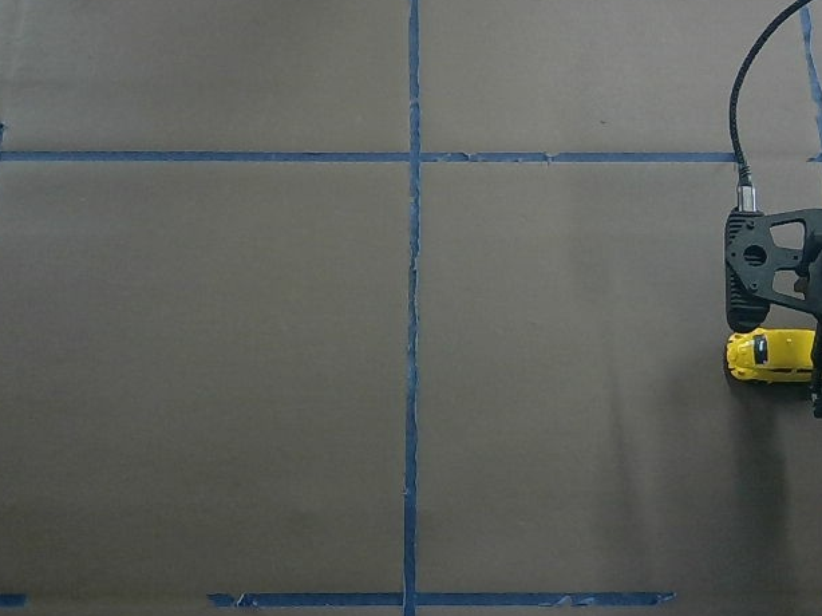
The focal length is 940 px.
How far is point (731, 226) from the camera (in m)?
0.642
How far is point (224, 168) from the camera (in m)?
0.893
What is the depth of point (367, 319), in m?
0.841
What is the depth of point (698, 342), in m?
0.834
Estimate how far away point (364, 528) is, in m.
0.776
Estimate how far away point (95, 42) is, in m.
0.938
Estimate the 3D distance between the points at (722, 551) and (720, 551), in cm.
0.1
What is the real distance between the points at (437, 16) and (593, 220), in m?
0.268
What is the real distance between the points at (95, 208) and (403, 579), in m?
0.441
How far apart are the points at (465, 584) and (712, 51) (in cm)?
56.9
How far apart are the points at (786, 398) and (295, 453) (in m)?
0.429
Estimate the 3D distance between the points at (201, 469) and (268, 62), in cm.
40.3
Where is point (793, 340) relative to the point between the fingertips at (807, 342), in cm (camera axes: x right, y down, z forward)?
-0.8, 0.0, 1.1
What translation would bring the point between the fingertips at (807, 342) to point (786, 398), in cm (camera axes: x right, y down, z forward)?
0.2, 5.3, 5.1
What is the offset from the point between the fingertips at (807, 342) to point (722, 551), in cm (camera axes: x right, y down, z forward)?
-6.9, 17.2, 0.3
